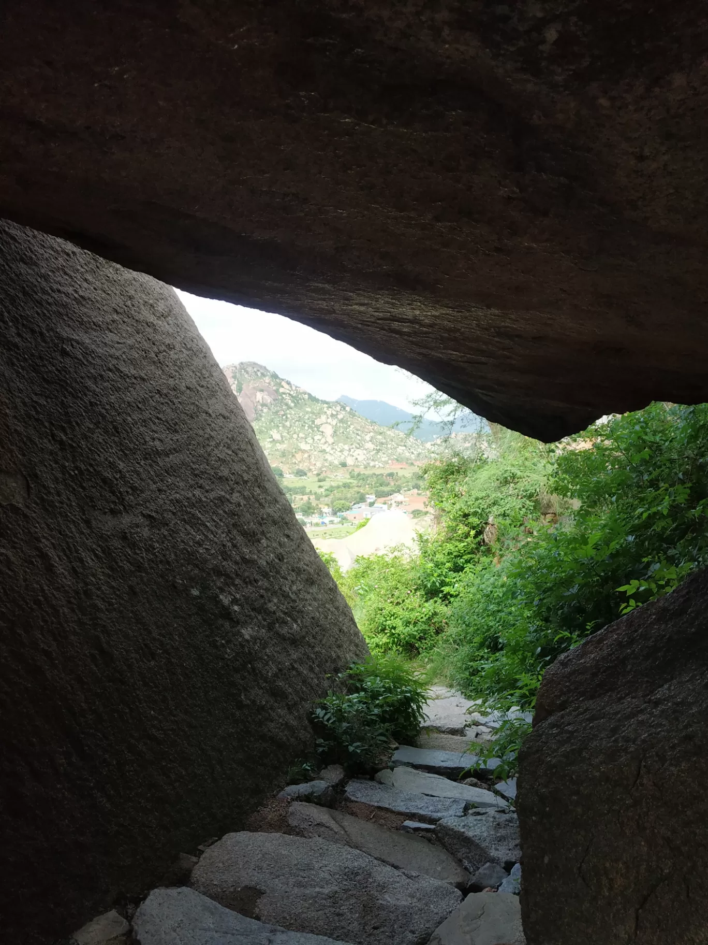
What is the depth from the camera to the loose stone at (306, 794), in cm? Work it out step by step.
Edges: (280, 791), (335, 800)
True size parallel to the image plane ≈ 32.1 cm
Size in pixels = √((335 − 280)² + (800 − 791)²) = 56 px
Focal length ≈ 700 px
Distance = focal length × true size / size in pixels = 700 × 32.1 / 56 = 401.2 cm
